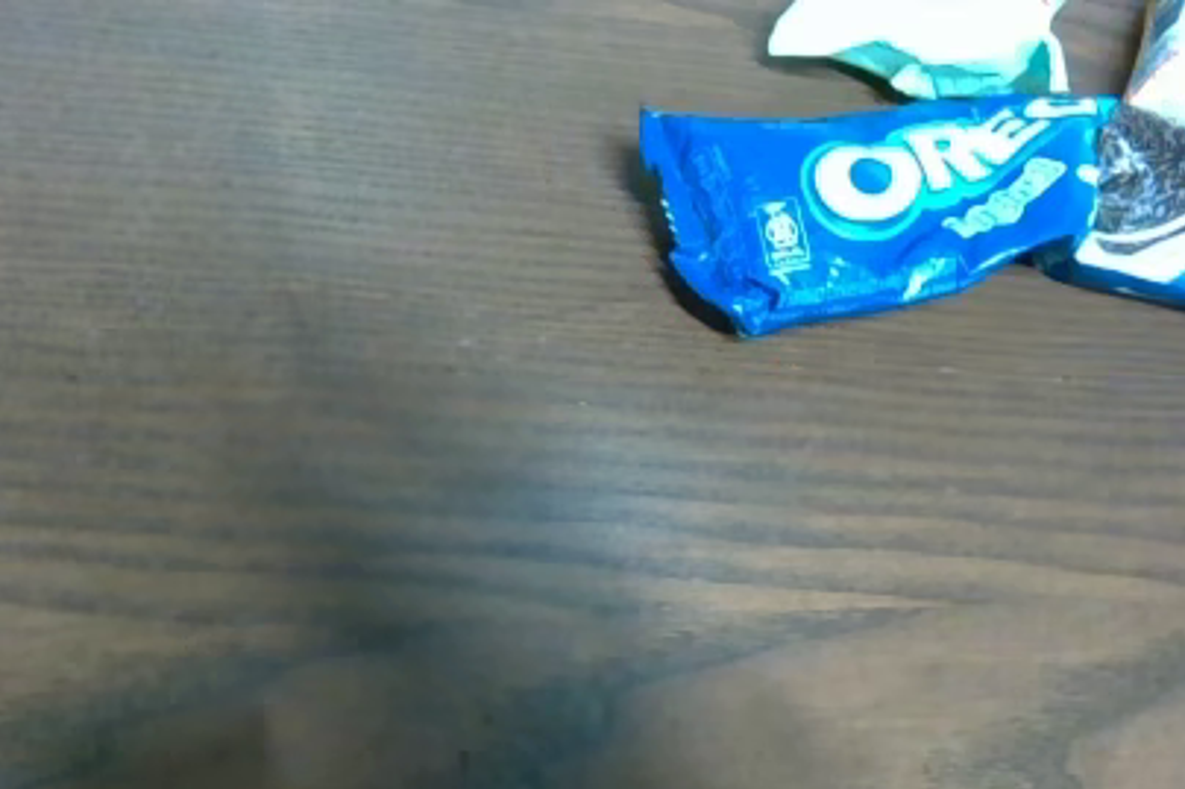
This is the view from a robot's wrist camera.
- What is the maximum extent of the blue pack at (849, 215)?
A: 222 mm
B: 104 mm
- B
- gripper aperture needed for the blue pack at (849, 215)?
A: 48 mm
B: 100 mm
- A
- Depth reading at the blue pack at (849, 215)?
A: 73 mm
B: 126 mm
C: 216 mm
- C
